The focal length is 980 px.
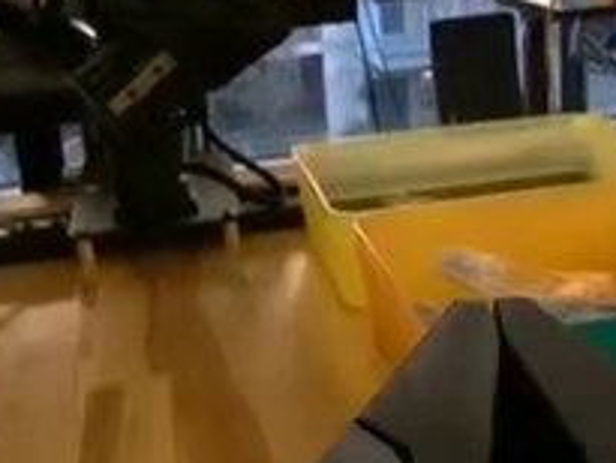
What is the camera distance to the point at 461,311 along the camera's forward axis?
0.100 m

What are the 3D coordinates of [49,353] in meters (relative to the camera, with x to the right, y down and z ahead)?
(-0.150, 0.071, 0.598)

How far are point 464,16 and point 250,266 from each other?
2910 millimetres

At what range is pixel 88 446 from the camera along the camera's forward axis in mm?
496

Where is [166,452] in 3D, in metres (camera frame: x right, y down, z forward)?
(-0.065, 0.105, 0.483)

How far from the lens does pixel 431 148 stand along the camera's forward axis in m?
0.798

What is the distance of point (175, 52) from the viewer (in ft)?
1.872

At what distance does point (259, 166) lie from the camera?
0.840 m

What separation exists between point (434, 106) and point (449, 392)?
12.056 feet

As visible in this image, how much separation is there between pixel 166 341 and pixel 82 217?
0.192 metres

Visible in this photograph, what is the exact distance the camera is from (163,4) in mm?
568

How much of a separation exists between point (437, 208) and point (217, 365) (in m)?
0.159

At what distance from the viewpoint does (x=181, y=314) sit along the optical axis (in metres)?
0.634

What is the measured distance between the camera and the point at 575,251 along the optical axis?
616 millimetres

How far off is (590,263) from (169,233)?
31.5 cm

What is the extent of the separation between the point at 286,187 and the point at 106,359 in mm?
275

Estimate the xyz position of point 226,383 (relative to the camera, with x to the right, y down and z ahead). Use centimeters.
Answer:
(-4.2, 8.1, 54.2)

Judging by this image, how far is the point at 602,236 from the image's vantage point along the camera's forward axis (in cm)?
61.8
